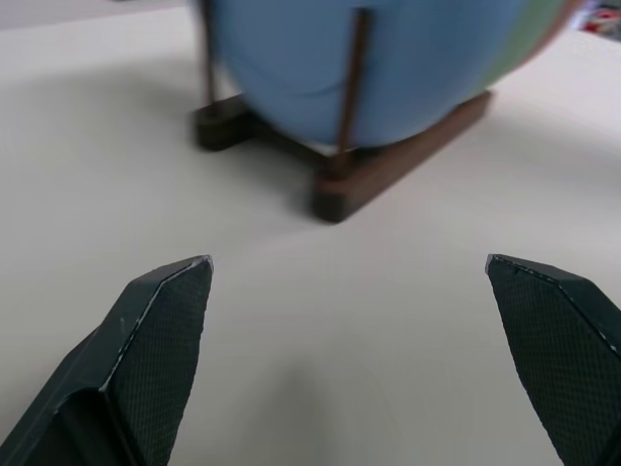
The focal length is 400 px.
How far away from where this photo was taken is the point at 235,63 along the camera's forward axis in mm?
213

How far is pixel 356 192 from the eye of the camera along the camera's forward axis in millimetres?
217

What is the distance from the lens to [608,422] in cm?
6.1

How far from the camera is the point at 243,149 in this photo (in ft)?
0.837

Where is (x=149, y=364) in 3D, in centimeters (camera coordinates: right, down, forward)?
(-2.7, 2.2, 6.7)

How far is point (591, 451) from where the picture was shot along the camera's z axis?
0.064 metres

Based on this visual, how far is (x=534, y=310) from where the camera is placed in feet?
0.267

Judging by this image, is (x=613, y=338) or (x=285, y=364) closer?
(x=613, y=338)

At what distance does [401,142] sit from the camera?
24.8 cm

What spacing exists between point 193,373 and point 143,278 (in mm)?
25

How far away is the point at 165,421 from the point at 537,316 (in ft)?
0.248

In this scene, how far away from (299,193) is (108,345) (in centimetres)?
17.2

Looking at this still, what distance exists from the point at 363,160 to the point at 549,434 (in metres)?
0.171

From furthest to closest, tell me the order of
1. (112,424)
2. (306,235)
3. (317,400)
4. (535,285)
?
(306,235)
(317,400)
(535,285)
(112,424)

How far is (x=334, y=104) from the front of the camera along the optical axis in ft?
0.617

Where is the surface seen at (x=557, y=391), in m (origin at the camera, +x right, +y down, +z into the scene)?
(0.046, 0.030, 0.073)

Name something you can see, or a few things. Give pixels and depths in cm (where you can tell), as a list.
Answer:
- blue plate (394, 61)
- rack peg (354, 81): 17.0 cm

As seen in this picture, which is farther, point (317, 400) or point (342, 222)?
point (342, 222)
